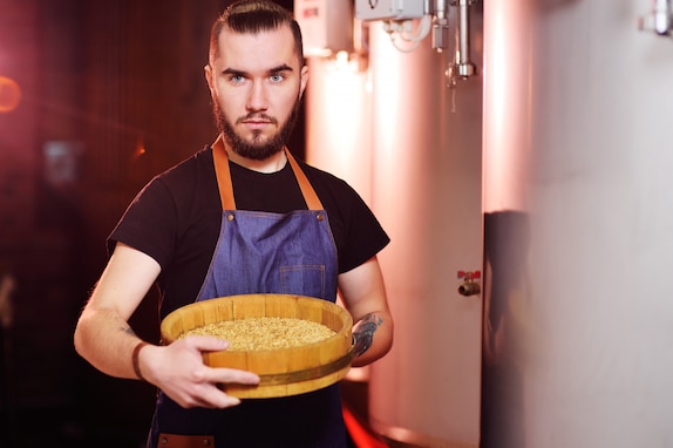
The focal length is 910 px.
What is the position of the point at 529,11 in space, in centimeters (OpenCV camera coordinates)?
(39, -43, 182)

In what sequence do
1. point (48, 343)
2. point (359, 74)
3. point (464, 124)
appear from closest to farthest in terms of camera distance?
point (464, 124) < point (359, 74) < point (48, 343)

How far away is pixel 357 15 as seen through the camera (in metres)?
2.72

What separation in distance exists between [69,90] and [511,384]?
3.56m

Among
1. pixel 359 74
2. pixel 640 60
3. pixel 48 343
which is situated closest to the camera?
pixel 640 60

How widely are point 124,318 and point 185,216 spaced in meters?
0.28

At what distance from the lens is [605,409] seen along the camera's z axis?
1750 mm

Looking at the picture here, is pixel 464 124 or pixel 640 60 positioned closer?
pixel 640 60

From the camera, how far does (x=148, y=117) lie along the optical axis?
4.37 m

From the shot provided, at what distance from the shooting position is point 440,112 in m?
2.99

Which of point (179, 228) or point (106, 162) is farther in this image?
point (106, 162)

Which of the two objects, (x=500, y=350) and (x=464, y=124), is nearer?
(x=500, y=350)

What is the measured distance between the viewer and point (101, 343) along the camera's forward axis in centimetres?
164

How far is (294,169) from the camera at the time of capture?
2.08 metres

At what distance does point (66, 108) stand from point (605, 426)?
3778 millimetres

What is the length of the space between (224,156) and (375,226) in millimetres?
395

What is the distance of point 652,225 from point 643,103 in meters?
0.22

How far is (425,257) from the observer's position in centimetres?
309

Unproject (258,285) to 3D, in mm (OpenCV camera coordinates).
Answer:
(-166, 131, 1936)

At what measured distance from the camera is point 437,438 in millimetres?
3105

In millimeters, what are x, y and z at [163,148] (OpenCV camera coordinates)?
(-818, -358, 4297)

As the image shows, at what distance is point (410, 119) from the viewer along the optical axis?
3067 millimetres

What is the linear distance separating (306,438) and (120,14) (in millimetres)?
3028
